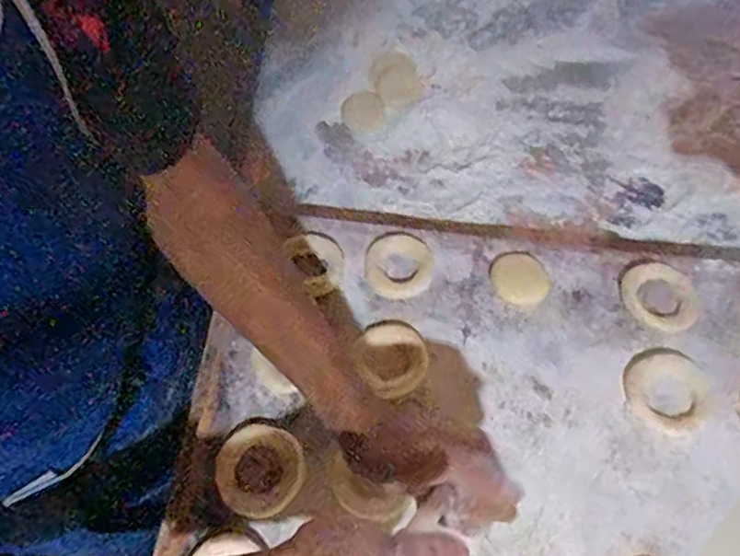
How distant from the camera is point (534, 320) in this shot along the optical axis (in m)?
0.501

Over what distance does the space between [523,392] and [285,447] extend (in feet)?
0.633

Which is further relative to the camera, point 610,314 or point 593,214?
point 593,214

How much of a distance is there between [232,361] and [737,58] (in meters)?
0.636

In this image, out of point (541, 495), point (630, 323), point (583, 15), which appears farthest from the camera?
point (583, 15)

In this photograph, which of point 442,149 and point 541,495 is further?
point 442,149

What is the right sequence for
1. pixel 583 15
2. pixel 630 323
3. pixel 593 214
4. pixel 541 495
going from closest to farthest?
1. pixel 541 495
2. pixel 630 323
3. pixel 593 214
4. pixel 583 15

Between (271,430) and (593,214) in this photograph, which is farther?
(593,214)

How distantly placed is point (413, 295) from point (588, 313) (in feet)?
0.491

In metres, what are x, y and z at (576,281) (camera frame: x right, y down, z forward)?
(0.180, 0.003, 0.514)

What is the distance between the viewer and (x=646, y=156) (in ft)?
1.990

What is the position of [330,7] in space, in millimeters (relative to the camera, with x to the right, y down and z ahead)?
(-47, -325, 711)

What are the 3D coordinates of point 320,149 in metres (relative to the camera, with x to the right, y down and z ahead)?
(-0.052, -0.135, 0.622)

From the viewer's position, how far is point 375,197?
23.59 inches

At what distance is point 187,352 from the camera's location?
1.574 feet

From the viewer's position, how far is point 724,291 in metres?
0.508

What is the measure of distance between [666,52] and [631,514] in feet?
1.719

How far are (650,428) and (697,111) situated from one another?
365 millimetres

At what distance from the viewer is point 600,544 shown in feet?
1.414

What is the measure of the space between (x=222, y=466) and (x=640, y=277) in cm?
38.1

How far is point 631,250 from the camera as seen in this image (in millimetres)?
537

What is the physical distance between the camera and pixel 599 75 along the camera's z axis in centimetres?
65.3

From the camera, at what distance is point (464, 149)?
0.605m
